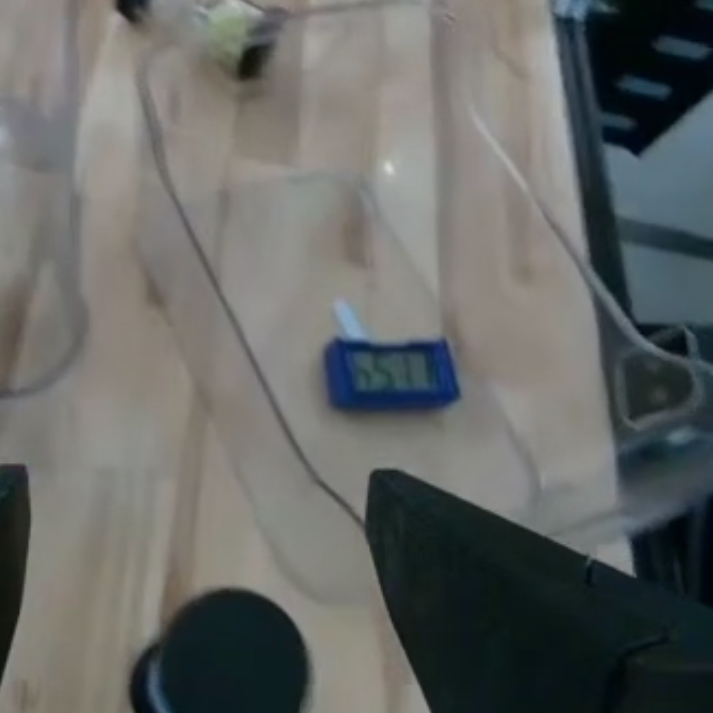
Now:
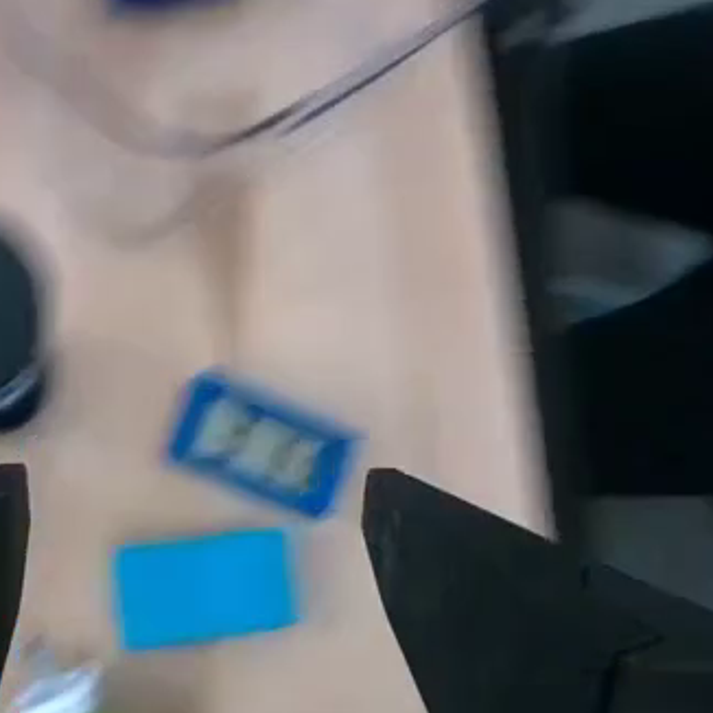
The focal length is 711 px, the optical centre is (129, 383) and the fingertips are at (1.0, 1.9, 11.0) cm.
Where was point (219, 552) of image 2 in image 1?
out of view
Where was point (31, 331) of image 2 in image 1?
[297, 706]
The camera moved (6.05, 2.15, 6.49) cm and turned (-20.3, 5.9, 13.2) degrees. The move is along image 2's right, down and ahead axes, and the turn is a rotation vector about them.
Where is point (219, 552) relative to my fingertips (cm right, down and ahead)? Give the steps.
In image 1: out of view, so can't triangulate
Estimated depth ≈ 24.7 cm
Right of the camera = (x - centre x) × depth / focal length = (219 - 129) × 24.7 / 711 = 3.1 cm
Down from the camera = (y - centre y) × depth / focal length = (552 - 383) × 24.7 / 711 = 5.9 cm
From the fingertips = (right, down, depth) - fingertips = (3.1, 5.9, 24.7) - (1.0, 1.9, 11.0) = (2.1, 4.0, 13.7) cm
Would the fingertips close on that exact spot? no
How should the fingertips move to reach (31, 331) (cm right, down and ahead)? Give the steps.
In image 1: (297, 706)
Lens distortion: small
Corrected for the turn = (297, 706) rotated by (20.3, -5.9, -13.2) degrees = (246, 400)
Disparity in x = 246 - 31 = 215 px
Pixels from centre = 246 - 129 = 117 px
Depth = (focal length × move right - pixels from centre × move ahead) / disparity = (711 × 6.05 - 117 × 6.49) / 215 = (4301.55 - 759.33) / 215 = 3542.22 / 215 = 16.5 cm
Right of the camera = (x - centre x) × depth / focal length = (31 - 129) × 16.5 / 711 = -2.3 cm
Down from the camera = (y - centre y) × depth / focal length = (331 - 383) × 16.5 / 711 = -1.2 cm
From the fingertips = (right, down, depth) - fingertips = (-2.3, -1.2, 16.5) - (1.0, 1.9, 11.0) = (-3.3, -3.1, 5.5) cm
Would the fingertips close on that exact spot? no
